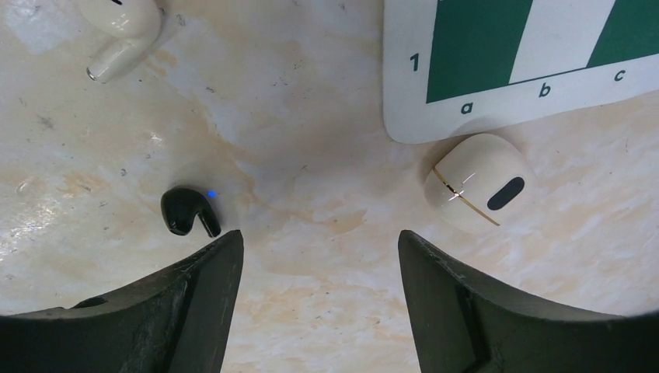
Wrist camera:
Query: What's the horizontal offset of the white earbud at [127, 19] from the tool tip in this view?
A. right by 47 mm
B. left by 47 mm
Result: B.
Query: What's the horizontal offset of the black earbud at [184, 203] from the tool tip in this view?
A. left by 54 mm
B. right by 54 mm
Result: A.
Query: What distance along the pointing axis separates the jaws from the white earbud at [127, 19], in millimeters? No need to be exact.
Result: 7 mm
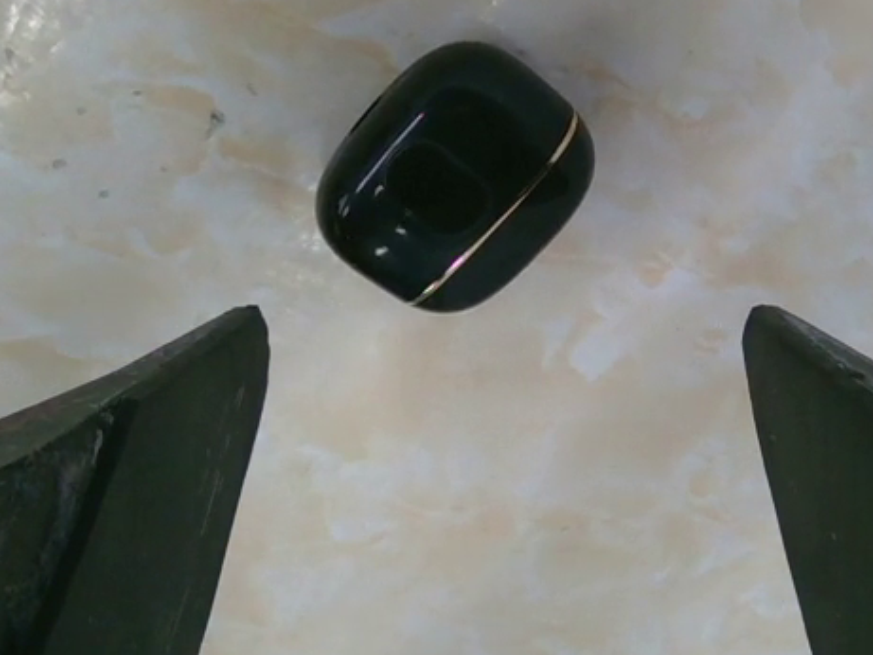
Query: What's the horizontal offset of the glossy black oval charging case at [457, 177] from the tool tip in this view, in millimeters? No need to be exact.
Result: left by 9 mm
Query: What distance along the pointing axis separates the jaws from the glossy black oval charging case at [457, 177]?
A. 24 mm
B. 91 mm
C. 47 mm
Result: A.
